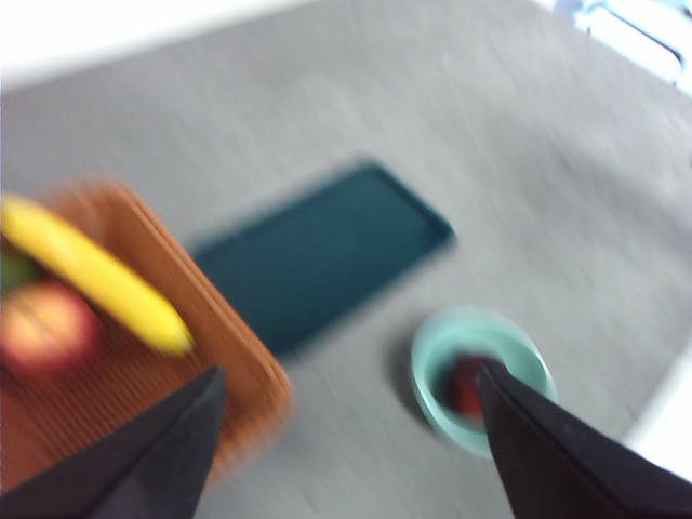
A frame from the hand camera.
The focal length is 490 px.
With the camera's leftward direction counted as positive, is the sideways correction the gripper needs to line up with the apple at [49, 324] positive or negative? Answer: positive
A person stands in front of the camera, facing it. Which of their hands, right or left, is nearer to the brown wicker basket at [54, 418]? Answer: right
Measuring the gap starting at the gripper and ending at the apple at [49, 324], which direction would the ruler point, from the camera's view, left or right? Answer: left
